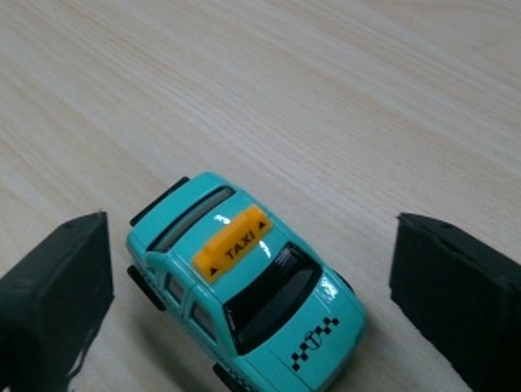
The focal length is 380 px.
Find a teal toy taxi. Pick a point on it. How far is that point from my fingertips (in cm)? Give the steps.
Where the fingertips would meet: at (248, 229), depth ≈ 11.2 cm
Teal toy taxi: at (225, 271), depth ≈ 9.3 cm
Forward = object depth - fingertip depth = 9.3 - 11.2 = -1.9 cm
Right of the fingertips ≈ -0.7 cm
Down from the fingertips ≈ 0.9 cm
Distance = √(forward² + right² + down²) = √((-1.9)² + (-0.7)² + 0.9²) = 2.2 cm
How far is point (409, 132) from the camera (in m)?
0.14
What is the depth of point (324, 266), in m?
0.10
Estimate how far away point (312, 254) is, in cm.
9.7
